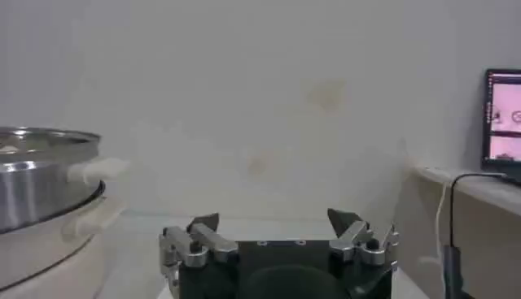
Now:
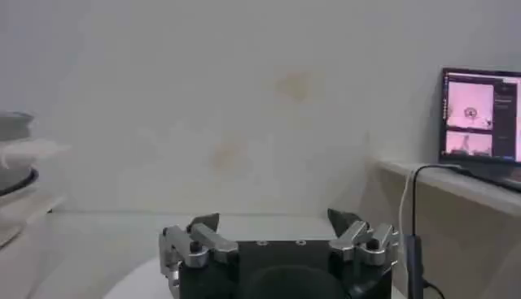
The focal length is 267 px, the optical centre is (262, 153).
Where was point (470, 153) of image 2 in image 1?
[517, 158]
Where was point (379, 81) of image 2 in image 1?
[414, 87]
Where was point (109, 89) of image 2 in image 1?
[157, 105]
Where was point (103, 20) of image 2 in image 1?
[151, 44]
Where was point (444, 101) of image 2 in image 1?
[487, 105]
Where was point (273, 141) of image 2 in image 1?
[307, 149]
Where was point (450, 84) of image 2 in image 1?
[495, 86]
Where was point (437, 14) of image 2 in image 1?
[479, 14]
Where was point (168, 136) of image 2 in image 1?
[208, 146]
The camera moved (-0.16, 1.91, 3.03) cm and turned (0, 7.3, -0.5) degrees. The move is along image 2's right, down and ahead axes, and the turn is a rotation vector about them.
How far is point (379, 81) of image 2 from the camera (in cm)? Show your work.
Same point in image 1: (414, 87)
Lens distortion: small
With the camera's turn undone = (414, 87) rotated by (0, -7.3, 0.5) degrees = (372, 92)
Parallax in y = 92 − 81 = 11 px
Pixels from centre = 92 − 153 = -61 px
Depth = (focal length × move down − pixels from centre × move ahead) / parallax = (267 × 1.91 − (-61) × 3.03) / 11 = (509.97 − (-184.83)) / 11 = 694.8 / 11 = 63.2 cm
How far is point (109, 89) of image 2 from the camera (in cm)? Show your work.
Same point in image 1: (157, 105)
Lens distortion: small
With the camera's turn undone = (157, 105) rotated by (0, -7.3, 0.5) degrees = (116, 101)
Parallax in y = 101 − 89 = 12 px
Pixels from centre = 101 − 153 = -52 px
Depth = (focal length × move down − pixels from centre × move ahead) / parallax = (267 × 1.91 − (-52) × 3.03) / 12 = (509.97 − (-157.56)) / 12 = 667.53 / 12 = 55.6 cm
